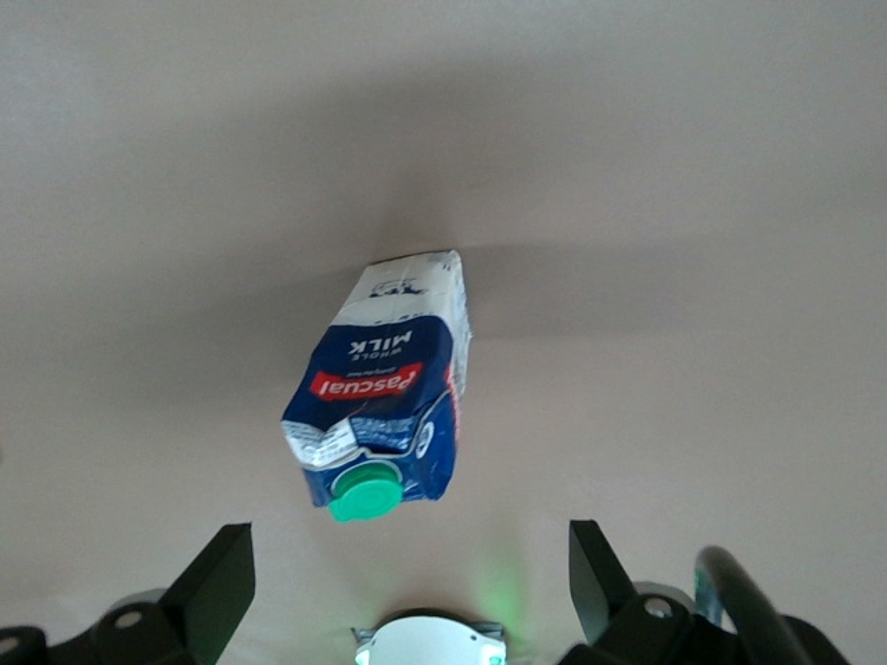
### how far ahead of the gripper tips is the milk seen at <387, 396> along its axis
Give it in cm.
Still 8.8 centimeters.

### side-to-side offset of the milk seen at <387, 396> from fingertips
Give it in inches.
Roughly 0.6 inches left.

